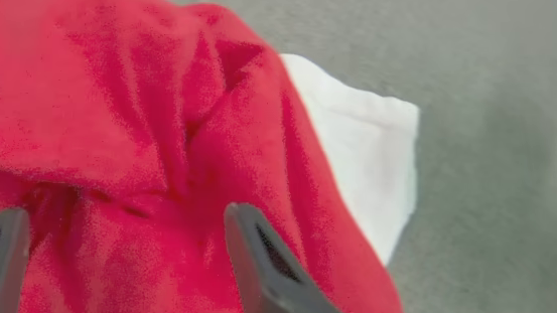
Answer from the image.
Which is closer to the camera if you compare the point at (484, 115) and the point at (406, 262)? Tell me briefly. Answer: The point at (406, 262), by the look of it.
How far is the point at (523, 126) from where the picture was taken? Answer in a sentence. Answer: I'd estimate 328 millimetres.
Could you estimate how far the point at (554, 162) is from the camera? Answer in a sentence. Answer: The camera is 324 millimetres from the point at (554, 162).
